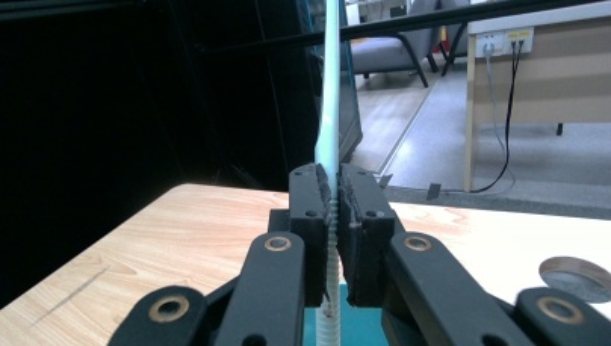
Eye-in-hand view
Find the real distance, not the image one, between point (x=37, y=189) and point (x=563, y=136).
Around 2.3 meters

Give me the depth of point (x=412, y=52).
Around 2.9 meters

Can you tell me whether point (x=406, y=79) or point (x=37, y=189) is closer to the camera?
Point (x=37, y=189)

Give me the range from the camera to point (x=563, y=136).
Around 1.8 meters

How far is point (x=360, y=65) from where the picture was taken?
Around 3.1 meters

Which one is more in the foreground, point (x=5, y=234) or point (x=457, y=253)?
Point (x=457, y=253)

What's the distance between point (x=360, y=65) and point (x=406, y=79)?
Around 0.7 meters

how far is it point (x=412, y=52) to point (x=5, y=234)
Around 3.0 meters

